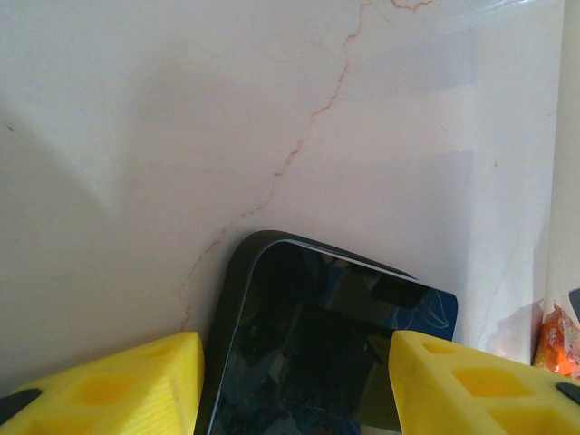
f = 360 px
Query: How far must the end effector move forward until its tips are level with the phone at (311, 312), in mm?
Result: The forward distance from the fingertips along the tool axis to the phone at (311, 312) is 18 mm.
